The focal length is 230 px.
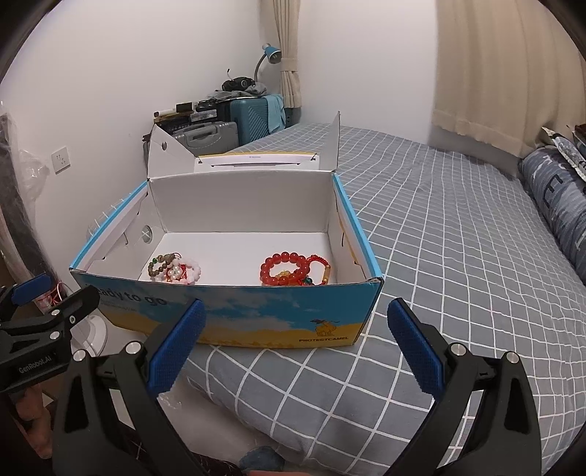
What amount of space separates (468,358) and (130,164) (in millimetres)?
1210

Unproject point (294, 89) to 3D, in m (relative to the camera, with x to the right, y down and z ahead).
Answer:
(-0.027, -0.912, 1.163)

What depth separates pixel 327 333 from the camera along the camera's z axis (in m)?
0.214

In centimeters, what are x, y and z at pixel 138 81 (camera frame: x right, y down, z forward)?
(-74.2, -72.3, 64.5)

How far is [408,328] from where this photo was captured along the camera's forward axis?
8.4cm

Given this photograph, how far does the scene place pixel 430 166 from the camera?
0.853 m

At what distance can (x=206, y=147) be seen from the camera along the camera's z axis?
90.6 cm

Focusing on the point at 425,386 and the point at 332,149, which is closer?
the point at 425,386

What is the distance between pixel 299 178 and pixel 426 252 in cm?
26.6

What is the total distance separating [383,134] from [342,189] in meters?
1.070

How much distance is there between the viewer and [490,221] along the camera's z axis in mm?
510

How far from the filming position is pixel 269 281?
0.306 metres

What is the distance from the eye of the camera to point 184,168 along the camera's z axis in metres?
0.492

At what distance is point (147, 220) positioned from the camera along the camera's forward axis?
13.26 inches

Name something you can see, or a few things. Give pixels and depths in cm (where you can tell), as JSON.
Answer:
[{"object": "open cardboard box", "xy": [256, 318], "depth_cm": 19.0}, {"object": "grey checked bedspread", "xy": [457, 256], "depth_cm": 36.0}, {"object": "red bead bracelet", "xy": [284, 269]}]

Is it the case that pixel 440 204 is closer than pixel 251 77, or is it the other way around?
pixel 440 204

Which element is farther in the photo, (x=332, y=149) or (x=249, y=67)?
(x=249, y=67)

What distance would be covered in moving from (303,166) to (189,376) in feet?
1.724
